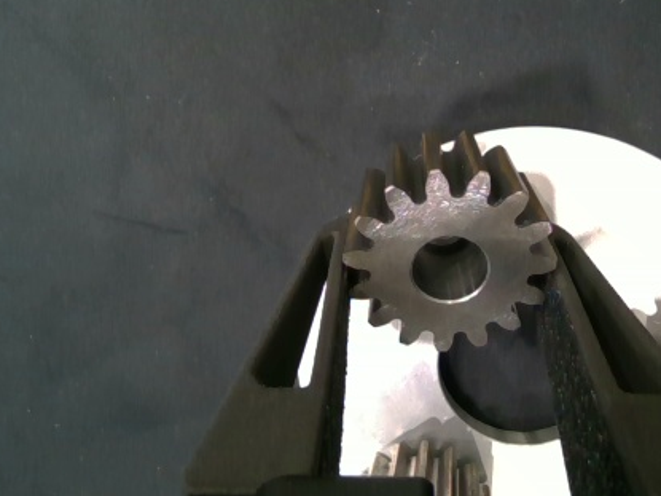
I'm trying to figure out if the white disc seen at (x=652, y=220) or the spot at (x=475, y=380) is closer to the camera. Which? It's the white disc seen at (x=652, y=220).
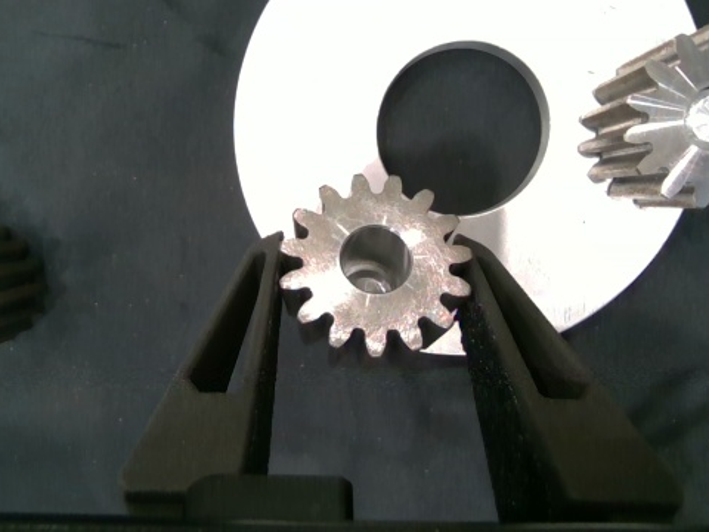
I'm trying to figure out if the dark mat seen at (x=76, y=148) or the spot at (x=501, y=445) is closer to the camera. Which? It's the spot at (x=501, y=445).
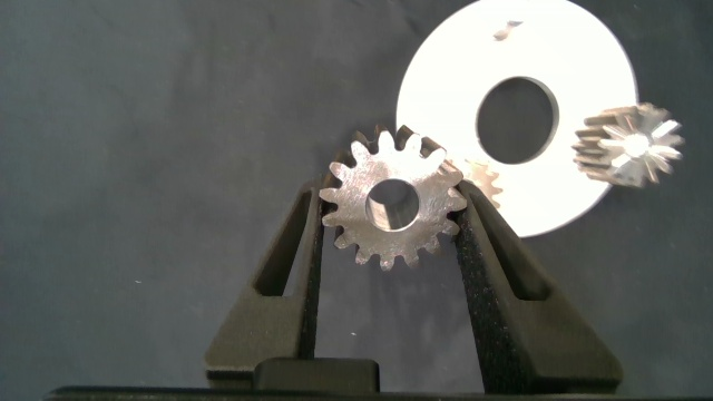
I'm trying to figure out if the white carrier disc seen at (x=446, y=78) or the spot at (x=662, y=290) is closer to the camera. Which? It's the white carrier disc seen at (x=446, y=78).
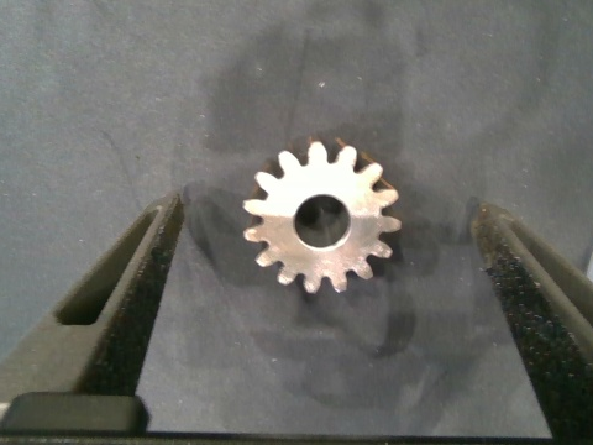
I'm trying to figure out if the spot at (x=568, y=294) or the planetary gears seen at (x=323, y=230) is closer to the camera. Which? It's the spot at (x=568, y=294).
